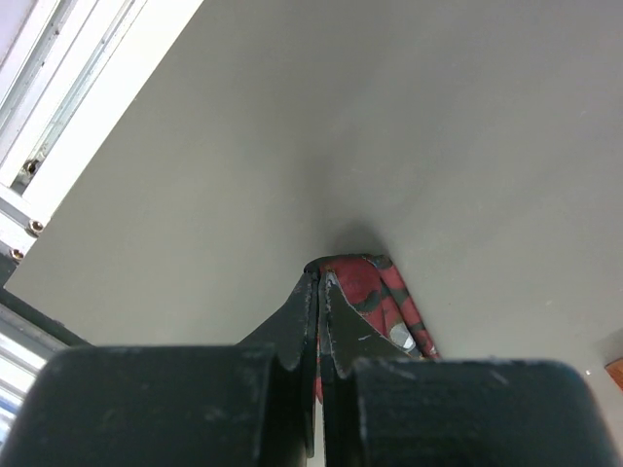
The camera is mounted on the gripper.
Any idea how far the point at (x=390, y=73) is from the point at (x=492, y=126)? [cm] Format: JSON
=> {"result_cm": 5.7}
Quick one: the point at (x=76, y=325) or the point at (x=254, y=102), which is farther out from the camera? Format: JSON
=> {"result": "point at (x=76, y=325)"}
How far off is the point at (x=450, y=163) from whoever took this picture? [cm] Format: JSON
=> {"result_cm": 19.6}
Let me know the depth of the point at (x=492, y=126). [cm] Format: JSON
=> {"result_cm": 18.7}
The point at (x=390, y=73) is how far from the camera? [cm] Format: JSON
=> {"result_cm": 17.9}
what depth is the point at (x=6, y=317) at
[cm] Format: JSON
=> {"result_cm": 25.8}
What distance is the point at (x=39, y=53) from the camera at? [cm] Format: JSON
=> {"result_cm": 20.2}
